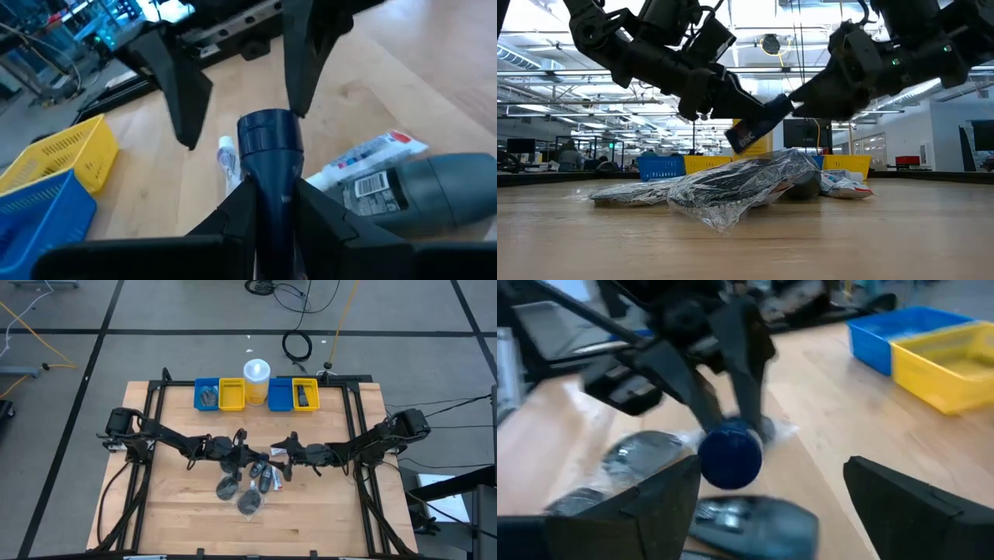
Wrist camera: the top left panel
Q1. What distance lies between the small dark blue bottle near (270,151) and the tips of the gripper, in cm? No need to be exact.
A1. 2cm

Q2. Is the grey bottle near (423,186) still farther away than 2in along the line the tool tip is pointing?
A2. No

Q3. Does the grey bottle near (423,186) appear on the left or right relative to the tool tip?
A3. Right

